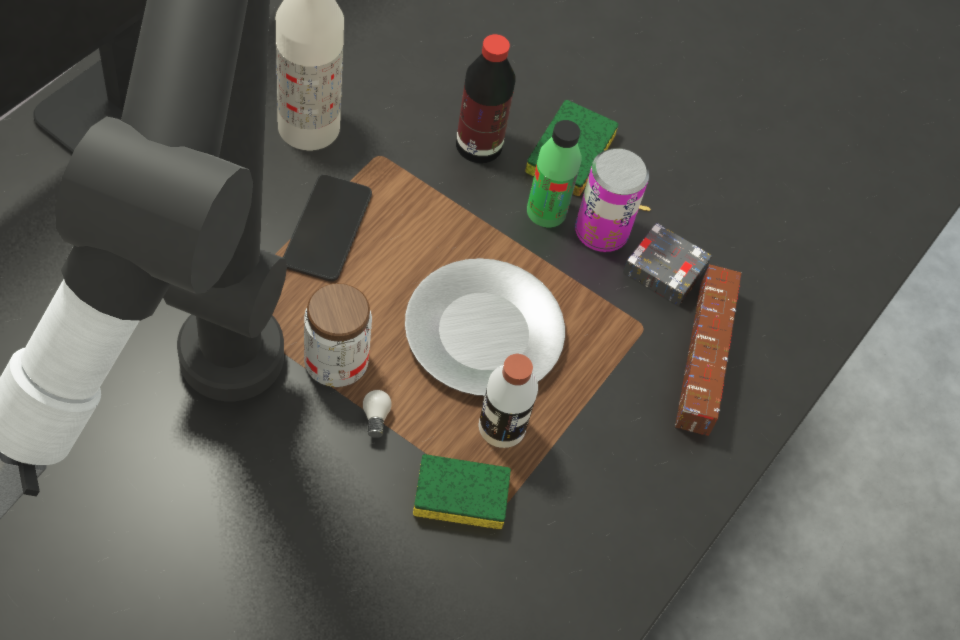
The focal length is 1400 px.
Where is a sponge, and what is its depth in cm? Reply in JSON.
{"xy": [462, 491], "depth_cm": 145.2}
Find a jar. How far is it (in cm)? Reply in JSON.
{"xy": [337, 335], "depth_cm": 143.8}
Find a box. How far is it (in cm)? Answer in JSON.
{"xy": [667, 264], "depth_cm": 163.4}
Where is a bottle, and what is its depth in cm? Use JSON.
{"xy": [555, 176], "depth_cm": 159.4}
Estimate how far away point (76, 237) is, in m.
0.881
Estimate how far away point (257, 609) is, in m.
1.388
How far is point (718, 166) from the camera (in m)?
1.756
